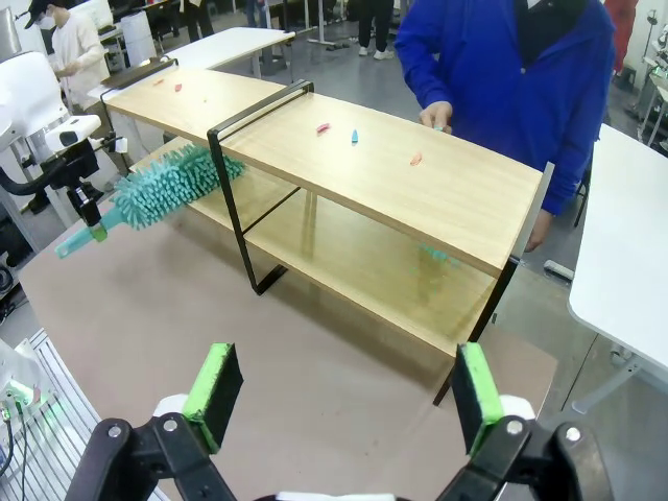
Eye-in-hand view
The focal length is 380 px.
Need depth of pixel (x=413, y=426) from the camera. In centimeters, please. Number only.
55.8
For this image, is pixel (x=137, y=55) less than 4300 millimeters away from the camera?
Yep
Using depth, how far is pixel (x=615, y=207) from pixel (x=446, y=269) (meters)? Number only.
0.800
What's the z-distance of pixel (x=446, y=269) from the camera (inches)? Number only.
22.3
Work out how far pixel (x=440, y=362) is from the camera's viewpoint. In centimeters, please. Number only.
63.2
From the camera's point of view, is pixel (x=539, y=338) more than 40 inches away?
Yep
